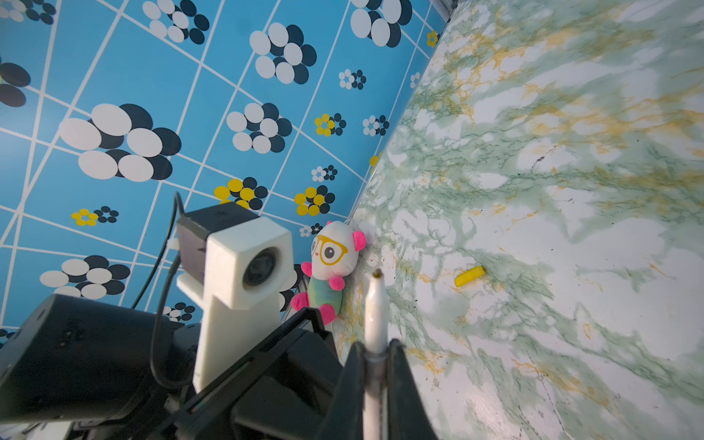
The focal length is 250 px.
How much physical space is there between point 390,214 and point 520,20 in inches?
13.66

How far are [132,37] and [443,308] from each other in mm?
579

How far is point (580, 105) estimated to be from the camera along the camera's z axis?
0.278m

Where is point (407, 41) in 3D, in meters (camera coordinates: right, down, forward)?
(0.092, -0.357, 0.543)

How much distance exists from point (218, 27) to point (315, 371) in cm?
49.9

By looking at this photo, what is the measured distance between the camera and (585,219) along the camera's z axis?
0.807 ft

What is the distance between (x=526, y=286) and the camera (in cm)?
26.8

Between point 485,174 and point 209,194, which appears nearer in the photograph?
point 485,174

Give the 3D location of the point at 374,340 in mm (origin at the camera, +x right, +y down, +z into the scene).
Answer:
(3, 42, 89)

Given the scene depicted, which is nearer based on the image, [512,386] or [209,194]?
[512,386]

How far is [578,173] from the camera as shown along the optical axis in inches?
10.30

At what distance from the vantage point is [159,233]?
47.7 cm

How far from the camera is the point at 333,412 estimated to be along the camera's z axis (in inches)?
2.57

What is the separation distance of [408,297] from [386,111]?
403 mm

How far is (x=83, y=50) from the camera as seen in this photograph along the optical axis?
34.7 cm

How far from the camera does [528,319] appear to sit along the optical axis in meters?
0.258

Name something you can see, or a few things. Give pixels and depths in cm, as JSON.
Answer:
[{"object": "yellow cap", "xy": [469, 277], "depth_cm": 31.0}, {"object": "table", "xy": [571, 343], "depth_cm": 22.7}]

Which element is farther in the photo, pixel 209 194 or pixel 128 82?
pixel 209 194
